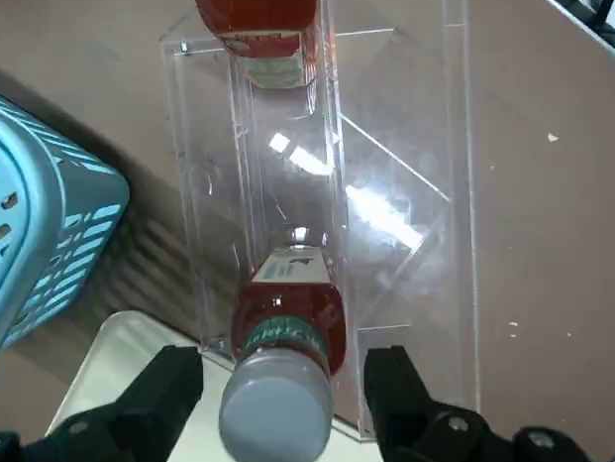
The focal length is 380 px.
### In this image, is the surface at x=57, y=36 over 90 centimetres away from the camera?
No

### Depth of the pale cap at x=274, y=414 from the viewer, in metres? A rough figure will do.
Roughly 0.13 metres

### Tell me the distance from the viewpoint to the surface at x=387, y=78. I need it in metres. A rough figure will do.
Roughly 0.38 metres

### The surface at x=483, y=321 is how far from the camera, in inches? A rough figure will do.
Roughly 16 inches

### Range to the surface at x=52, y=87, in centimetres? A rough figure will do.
Roughly 39 centimetres

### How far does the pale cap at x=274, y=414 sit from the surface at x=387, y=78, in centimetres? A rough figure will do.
Roughly 34 centimetres

